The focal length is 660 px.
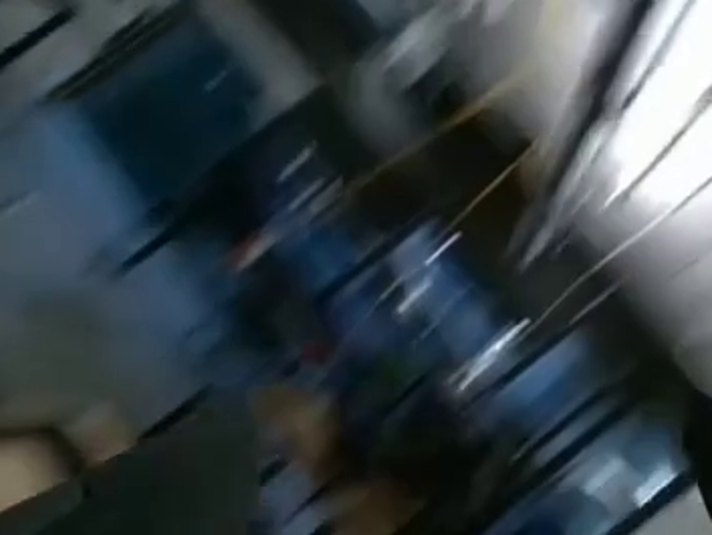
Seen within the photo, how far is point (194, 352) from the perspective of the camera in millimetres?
3790

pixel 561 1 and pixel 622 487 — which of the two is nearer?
pixel 561 1

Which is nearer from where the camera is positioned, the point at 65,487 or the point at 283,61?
the point at 65,487

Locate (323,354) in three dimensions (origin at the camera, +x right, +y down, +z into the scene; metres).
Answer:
(-0.175, 0.494, 3.717)

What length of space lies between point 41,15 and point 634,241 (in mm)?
3261

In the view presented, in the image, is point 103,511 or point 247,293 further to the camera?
point 247,293

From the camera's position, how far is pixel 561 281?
12.010 ft

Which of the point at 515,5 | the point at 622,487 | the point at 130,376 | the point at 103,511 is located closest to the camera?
the point at 103,511

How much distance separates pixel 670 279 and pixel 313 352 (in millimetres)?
1952

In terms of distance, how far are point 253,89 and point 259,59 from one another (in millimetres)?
182

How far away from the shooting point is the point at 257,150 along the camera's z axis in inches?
156.74

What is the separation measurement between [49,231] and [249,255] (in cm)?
113.1

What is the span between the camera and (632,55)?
6.572ft

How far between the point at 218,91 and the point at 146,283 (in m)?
1.197

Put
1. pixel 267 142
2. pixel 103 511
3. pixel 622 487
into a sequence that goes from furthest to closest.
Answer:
pixel 267 142 > pixel 622 487 > pixel 103 511

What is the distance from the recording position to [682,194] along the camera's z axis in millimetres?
2683

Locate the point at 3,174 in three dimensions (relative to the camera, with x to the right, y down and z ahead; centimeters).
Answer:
(-195.8, -51.1, 385.1)

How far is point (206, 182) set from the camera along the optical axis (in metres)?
3.960

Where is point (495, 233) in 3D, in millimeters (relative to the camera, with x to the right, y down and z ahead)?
(809, -196, 3742)

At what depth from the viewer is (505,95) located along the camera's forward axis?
350.9cm

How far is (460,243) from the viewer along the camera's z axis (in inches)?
147.70

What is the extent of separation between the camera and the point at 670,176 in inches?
104.86

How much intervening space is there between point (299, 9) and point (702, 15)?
2.590m
